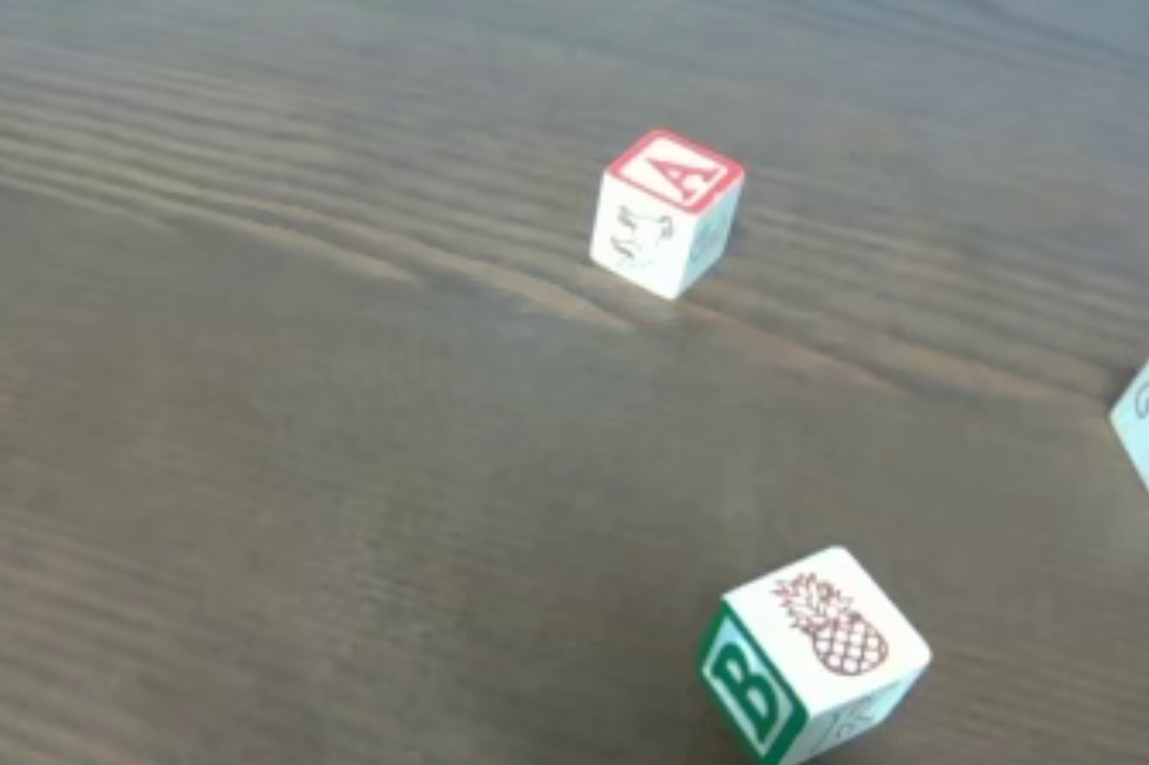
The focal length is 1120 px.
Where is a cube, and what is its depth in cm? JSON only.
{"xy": [814, 660], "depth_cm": 21.0}
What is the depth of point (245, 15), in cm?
39.9
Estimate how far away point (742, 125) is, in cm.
37.6
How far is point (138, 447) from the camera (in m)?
0.27
